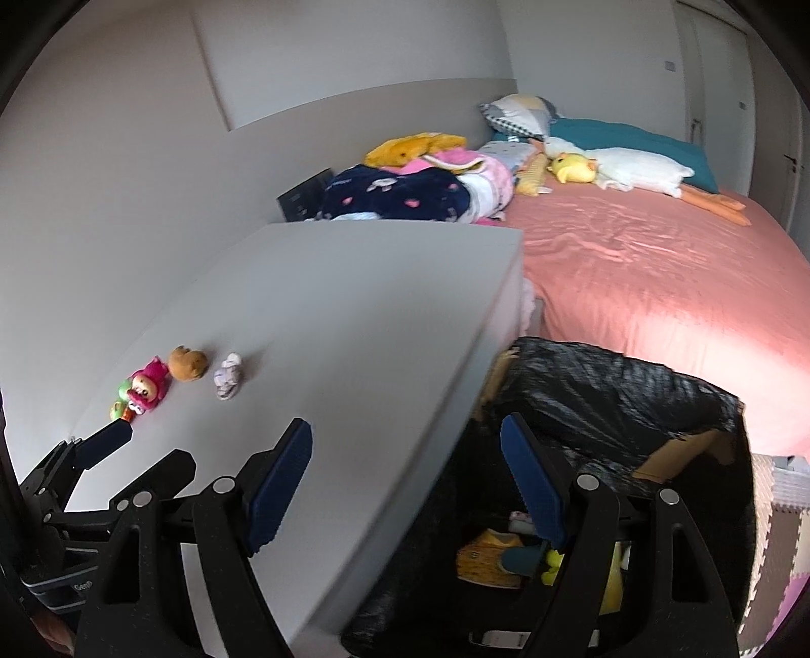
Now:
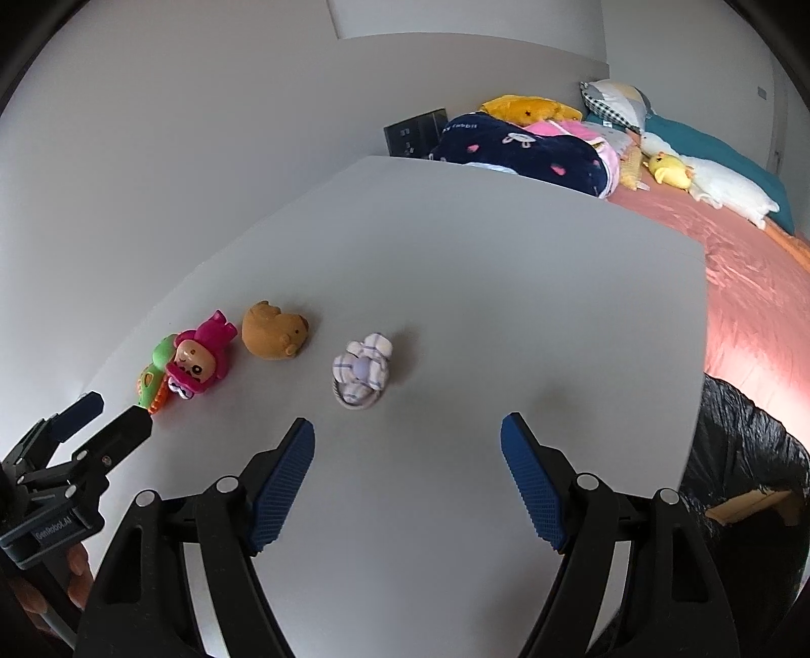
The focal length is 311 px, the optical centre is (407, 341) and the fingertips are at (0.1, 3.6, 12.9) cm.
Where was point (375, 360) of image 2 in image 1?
[231, 368]
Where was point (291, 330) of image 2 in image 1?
[194, 360]
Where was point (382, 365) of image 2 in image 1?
[235, 370]
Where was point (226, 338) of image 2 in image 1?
[163, 373]
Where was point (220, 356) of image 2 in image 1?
[160, 385]
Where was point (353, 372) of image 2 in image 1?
[223, 378]
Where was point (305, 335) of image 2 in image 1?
[205, 363]
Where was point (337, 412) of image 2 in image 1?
[220, 404]
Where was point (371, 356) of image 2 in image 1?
[229, 366]
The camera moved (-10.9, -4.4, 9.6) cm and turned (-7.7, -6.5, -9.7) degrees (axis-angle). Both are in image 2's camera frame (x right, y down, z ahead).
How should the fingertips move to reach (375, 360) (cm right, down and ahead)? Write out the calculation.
Same point in image 1: (231, 368)
Lens distortion: too large to triangulate
Depth by eye ≈ 16.0 cm
Right of the camera = (x − centre x) × depth / focal length = (375 − 407) × 16.0 / 311 = -1.6 cm
Down from the camera = (y − centre y) × depth / focal length = (360 − 341) × 16.0 / 311 = 1.0 cm
From the fingertips = (right, down, depth) − fingertips = (-1.6, 1.0, 16.0) − (0.1, 3.6, 12.9) = (-1.7, -2.6, 3.1) cm
Between the fingers? no
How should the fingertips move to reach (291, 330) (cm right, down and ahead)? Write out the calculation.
Same point in image 1: (194, 360)
Lens distortion: too large to triangulate
Depth by eye ≈ 18.6 cm
Right of the camera ≈ -7.3 cm
Down from the camera ≈ -0.7 cm
From the fingertips = (right, down, depth) − fingertips = (-7.3, -0.7, 18.6) − (0.1, 3.6, 12.9) = (-7.4, -4.3, 5.7) cm
Between the fingers? no
